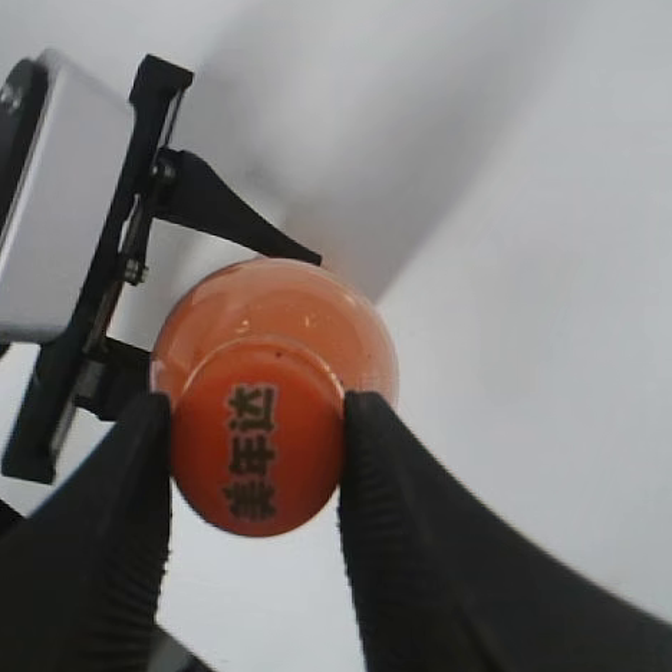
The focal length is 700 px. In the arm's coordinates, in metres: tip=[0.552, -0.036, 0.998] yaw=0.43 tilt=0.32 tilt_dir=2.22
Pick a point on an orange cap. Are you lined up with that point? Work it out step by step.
Orange cap: pixel (256, 440)
Where the gripper would land: (259, 449)
Offset right in the image ≈ 0.000 m
Offset up in the image ≈ 0.005 m
Image right, in the arm's axes = (cos(yaw), sin(yaw)) = (cos(0.43), sin(0.43)) = (0.909, 0.417)
Image up, in the arm's axes = (-sin(yaw), cos(yaw)) = (-0.417, 0.909)
Move = offset right × image right + offset up × image up = 0.000 × (0.909, 0.417) + 0.005 × (-0.417, 0.909) = (-0.002, 0.005) m
Goal = tip + move = (0.552, -0.036) + (-0.002, 0.005) = (0.550, -0.031) m
Distance to move = √((-0.002)² + 0.005²) = 0.005 m
Lined up (within 0.02 m)? 0.005 < 0.02, so yes
